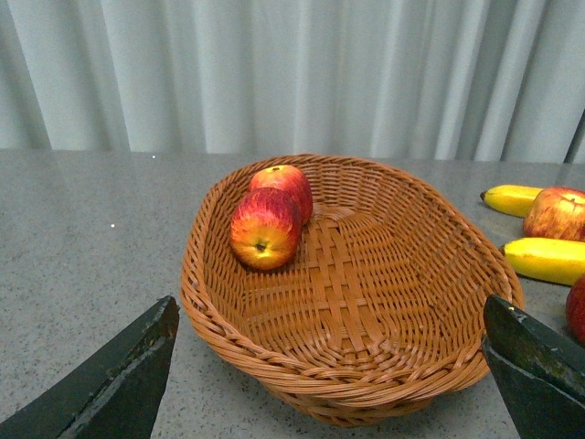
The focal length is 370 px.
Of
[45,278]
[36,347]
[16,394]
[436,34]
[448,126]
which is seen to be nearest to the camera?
[16,394]

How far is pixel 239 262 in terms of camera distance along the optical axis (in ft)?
1.085

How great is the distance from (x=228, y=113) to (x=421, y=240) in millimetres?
431

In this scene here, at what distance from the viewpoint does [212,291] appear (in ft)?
0.817

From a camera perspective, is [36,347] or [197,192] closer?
[36,347]

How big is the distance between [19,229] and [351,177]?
400 mm

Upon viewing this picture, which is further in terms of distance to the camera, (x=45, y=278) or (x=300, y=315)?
(x=45, y=278)

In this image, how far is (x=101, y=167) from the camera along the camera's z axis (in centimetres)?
60.1

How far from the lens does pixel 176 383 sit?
247 mm

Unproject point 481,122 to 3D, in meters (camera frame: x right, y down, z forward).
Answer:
(0.341, -0.186, 0.653)

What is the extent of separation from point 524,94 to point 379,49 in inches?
10.66

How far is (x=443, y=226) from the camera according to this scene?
33.2cm

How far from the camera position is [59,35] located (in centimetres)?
58.7

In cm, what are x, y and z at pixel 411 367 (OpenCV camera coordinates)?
(8.0, 9.5, 24.4)

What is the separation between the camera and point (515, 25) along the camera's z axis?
1.849 ft

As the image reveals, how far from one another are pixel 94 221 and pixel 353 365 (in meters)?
0.358

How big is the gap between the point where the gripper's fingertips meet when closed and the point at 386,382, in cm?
9.9

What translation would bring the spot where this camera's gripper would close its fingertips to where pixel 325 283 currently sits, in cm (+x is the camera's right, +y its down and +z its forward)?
(2.2, 3.1, 22.7)

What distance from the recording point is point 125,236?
0.415m

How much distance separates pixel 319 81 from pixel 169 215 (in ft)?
1.123

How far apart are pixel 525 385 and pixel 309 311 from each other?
217 mm

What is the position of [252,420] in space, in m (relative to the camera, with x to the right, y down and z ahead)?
(-0.024, 0.121, 0.225)

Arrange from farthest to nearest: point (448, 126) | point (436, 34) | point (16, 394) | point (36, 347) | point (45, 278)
point (448, 126)
point (436, 34)
point (45, 278)
point (36, 347)
point (16, 394)

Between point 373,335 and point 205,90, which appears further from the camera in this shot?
point 205,90

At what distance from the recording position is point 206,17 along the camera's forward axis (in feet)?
1.842

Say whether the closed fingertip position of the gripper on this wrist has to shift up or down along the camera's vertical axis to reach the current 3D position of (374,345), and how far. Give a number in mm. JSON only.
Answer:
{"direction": "down", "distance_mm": 65}

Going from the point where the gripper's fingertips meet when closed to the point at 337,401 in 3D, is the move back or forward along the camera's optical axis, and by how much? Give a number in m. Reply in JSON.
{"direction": "forward", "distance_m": 0.069}
